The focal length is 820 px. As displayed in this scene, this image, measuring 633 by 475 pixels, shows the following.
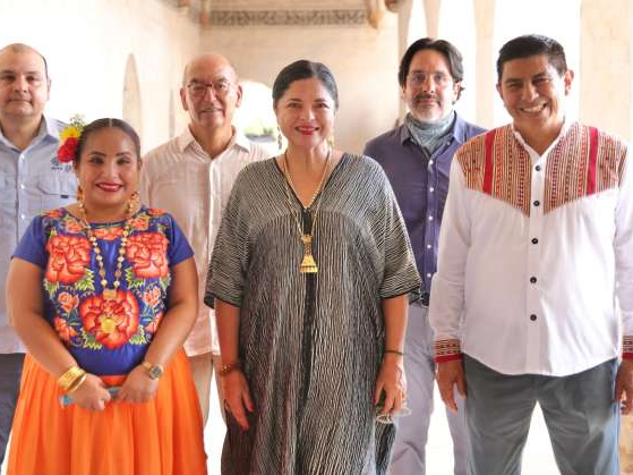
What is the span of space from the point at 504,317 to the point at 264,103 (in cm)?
1844

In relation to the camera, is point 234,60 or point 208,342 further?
point 234,60

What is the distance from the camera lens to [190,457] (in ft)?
8.17

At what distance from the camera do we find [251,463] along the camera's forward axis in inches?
95.8

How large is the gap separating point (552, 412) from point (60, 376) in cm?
145

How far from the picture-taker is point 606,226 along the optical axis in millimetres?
2393

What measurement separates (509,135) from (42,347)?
1.53 meters

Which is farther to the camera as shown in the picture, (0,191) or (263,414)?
(0,191)

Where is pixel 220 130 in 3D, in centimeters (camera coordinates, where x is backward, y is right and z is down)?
(-310, -37, -41)

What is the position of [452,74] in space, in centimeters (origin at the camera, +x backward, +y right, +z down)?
(-327, 54, -65)

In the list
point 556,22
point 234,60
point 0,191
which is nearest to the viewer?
point 0,191

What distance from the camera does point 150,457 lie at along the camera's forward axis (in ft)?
7.87

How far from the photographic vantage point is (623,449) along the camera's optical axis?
14.1ft

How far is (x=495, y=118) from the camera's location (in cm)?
679

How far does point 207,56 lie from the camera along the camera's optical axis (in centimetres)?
307

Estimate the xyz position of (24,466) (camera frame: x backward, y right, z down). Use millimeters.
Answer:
(-2364, -856, 670)

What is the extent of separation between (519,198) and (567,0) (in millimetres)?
5031

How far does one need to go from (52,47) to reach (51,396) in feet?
21.2

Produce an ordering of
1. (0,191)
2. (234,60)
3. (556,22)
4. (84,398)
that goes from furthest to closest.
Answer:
(234,60), (556,22), (0,191), (84,398)

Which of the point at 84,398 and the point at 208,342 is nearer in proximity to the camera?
the point at 84,398

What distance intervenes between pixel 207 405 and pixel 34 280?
1.11 meters

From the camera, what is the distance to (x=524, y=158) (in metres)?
2.48

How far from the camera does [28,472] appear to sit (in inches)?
92.8
